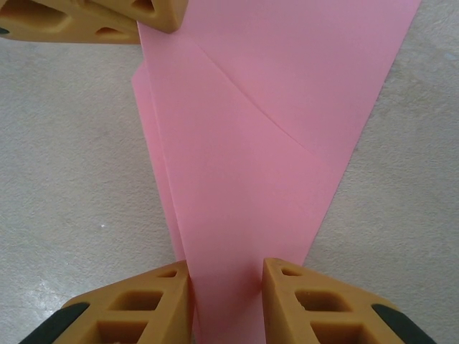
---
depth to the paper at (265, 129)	4.4 inches.
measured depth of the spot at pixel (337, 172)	4.3 inches.
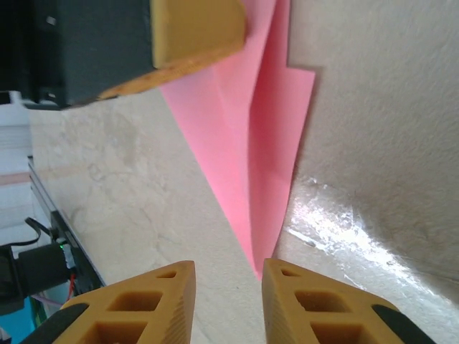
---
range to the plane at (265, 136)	5.1 inches.
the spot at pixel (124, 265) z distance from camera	11.4 inches.
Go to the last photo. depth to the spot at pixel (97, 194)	12.5 inches.
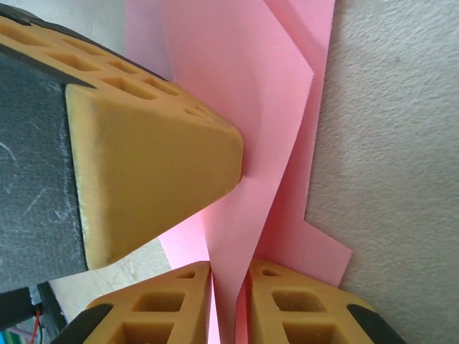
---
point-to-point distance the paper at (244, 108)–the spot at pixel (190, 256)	2.6 inches.
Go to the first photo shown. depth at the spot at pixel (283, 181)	4.2 inches.
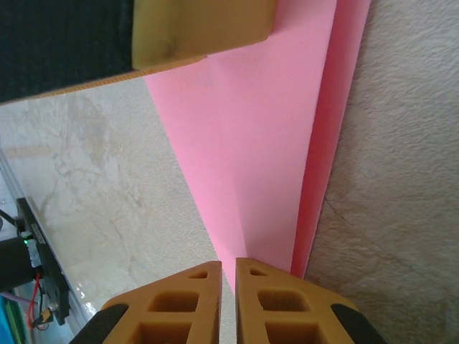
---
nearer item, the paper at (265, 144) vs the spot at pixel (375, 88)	The spot at pixel (375, 88).
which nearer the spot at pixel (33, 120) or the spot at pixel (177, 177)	The spot at pixel (177, 177).
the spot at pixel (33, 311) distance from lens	13.8 inches.
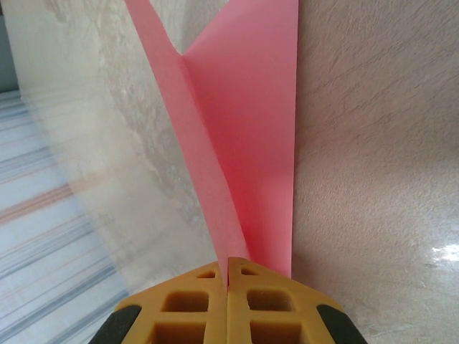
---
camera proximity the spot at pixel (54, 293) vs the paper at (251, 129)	The paper at (251, 129).
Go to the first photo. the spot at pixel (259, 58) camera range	4.6 inches.
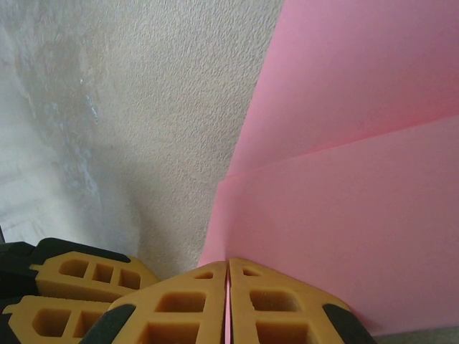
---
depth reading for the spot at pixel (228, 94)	2.8 inches.
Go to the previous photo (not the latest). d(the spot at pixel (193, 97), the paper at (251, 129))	1.7 inches.
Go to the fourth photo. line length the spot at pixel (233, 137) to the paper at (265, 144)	0.5 inches.
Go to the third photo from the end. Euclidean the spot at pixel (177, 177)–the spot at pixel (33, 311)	14.2 inches.
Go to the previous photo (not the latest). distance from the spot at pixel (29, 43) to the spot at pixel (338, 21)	17.8 inches.
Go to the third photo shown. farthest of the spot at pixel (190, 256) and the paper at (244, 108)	The spot at pixel (190, 256).
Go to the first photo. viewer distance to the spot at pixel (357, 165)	4.4 inches.
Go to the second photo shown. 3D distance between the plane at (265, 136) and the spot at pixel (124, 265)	9.1 inches.
